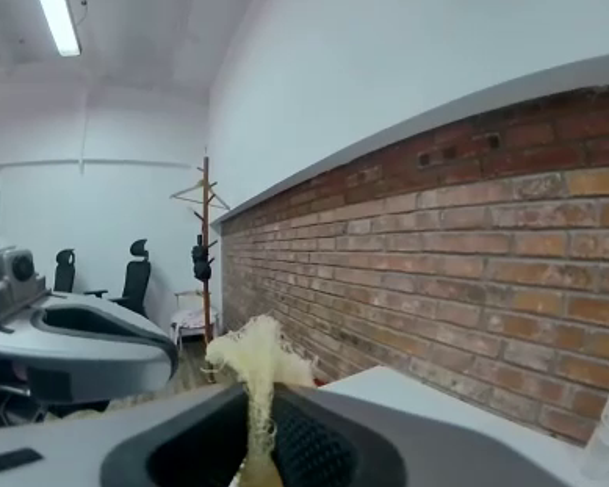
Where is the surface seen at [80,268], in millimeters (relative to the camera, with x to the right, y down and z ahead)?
(-2283, 216, 1728)

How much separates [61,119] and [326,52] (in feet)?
9.66

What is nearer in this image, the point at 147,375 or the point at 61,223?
the point at 147,375

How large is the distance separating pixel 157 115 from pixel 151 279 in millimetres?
1951

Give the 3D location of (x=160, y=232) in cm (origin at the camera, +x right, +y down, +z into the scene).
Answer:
(-155.3, -14.6, 224.0)

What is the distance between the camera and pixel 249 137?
1.39 meters

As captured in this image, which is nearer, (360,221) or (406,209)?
(406,209)

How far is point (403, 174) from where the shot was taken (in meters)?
0.70

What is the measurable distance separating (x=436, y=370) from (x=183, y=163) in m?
2.85

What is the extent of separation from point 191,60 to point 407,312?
2.93m

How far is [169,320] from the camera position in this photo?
2.19 meters

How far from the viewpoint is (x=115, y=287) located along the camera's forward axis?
6.274ft

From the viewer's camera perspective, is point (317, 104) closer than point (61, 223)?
Yes

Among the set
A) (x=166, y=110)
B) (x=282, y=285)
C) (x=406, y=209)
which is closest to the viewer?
(x=406, y=209)

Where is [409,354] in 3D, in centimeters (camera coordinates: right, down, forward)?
(32.4, 32.3, 64.8)

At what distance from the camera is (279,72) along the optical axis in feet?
3.48

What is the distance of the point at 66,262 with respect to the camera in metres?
1.47

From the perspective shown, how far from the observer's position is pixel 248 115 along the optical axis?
4.674ft

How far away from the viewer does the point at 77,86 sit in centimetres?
169.2

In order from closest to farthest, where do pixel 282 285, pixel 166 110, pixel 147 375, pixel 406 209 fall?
pixel 147 375 → pixel 406 209 → pixel 282 285 → pixel 166 110

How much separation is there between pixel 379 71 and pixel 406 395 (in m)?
0.87

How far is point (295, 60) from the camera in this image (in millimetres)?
935

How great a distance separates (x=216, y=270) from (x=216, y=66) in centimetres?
229.9
